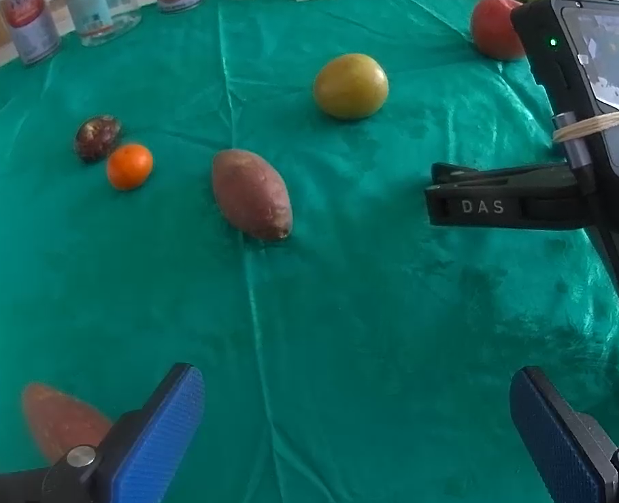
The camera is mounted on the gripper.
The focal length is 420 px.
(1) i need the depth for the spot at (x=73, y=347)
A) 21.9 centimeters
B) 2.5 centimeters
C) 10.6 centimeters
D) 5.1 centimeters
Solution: A
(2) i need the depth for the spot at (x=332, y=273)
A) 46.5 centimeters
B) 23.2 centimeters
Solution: B
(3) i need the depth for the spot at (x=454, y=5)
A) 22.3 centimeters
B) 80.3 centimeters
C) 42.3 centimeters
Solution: C
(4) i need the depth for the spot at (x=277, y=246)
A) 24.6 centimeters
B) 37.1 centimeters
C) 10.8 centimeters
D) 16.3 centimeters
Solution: A
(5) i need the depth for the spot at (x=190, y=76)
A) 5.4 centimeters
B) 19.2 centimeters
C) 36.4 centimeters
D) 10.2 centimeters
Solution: C
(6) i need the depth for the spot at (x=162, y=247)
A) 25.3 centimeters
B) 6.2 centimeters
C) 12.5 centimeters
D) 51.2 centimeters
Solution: A
